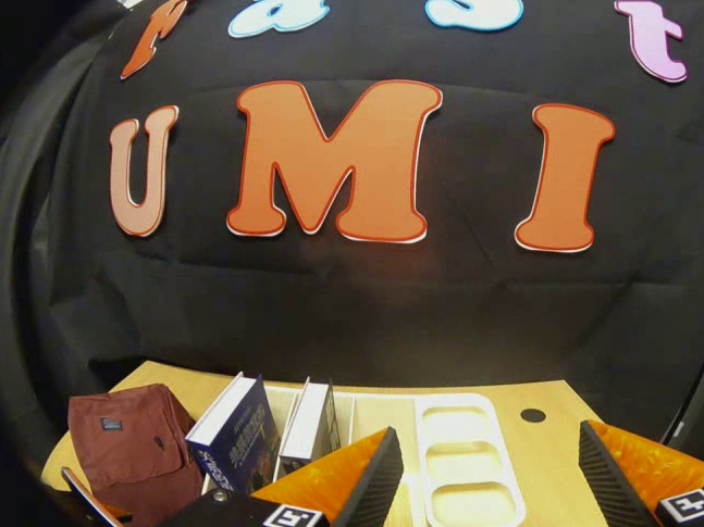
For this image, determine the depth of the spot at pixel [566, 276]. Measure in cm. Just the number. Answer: 56.7
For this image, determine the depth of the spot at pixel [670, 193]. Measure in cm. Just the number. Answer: 47.4
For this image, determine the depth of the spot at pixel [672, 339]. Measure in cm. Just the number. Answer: 55.9
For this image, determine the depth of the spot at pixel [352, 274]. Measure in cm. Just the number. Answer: 61.6
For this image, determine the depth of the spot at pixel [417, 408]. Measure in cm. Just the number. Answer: 40.0
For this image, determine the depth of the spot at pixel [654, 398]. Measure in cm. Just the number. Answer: 59.9
